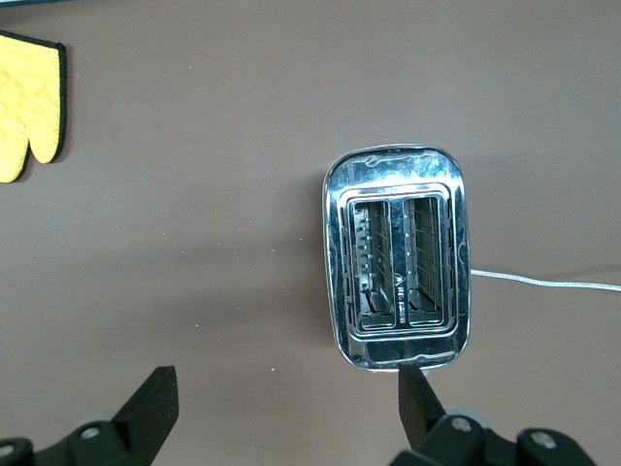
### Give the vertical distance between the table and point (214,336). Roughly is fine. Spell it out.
Zero centimetres.

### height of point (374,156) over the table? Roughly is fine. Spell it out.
Eighteen centimetres.

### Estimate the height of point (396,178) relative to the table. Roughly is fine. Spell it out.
Eighteen centimetres.

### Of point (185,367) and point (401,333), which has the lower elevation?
Point (185,367).

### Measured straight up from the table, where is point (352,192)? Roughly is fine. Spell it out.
Eighteen centimetres.

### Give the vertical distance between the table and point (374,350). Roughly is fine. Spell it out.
Eighteen centimetres.

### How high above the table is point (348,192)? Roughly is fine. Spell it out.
Eighteen centimetres.

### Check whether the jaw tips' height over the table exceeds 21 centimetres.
Yep.

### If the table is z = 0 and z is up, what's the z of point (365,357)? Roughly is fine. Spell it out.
Eighteen centimetres.

